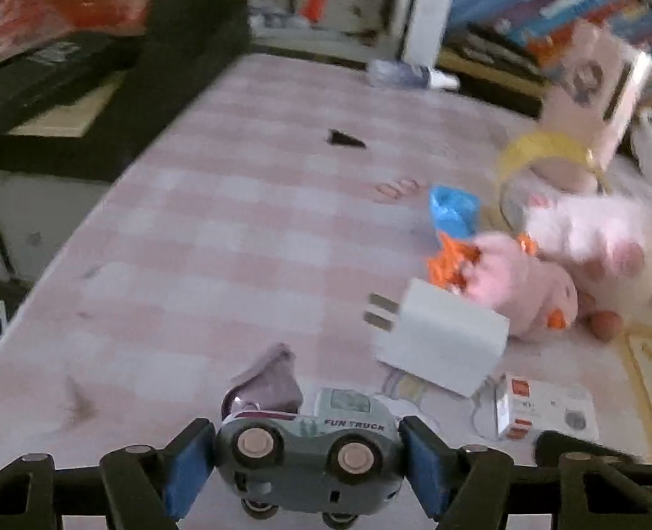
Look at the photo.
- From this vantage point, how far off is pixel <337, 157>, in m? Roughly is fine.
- about 0.38 meters
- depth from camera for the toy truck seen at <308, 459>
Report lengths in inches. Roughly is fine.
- about 5 inches
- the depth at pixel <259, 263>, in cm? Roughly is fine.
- about 27 centimeters
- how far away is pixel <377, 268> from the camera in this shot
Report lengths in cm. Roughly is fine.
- about 29 centimeters
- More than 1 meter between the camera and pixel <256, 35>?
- no
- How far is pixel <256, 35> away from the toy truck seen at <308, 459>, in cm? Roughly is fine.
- about 62 centimeters
